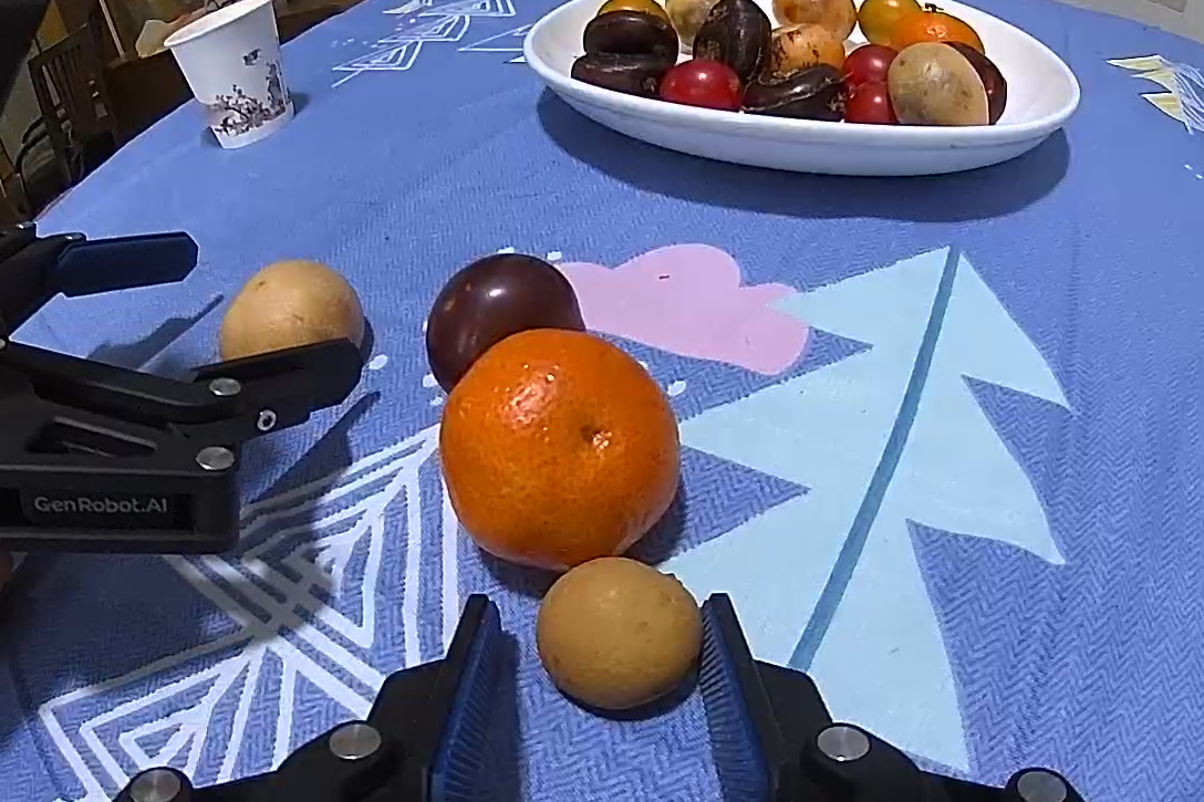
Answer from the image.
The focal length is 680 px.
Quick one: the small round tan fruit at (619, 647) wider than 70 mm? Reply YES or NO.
NO
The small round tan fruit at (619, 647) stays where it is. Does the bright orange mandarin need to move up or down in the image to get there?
Down
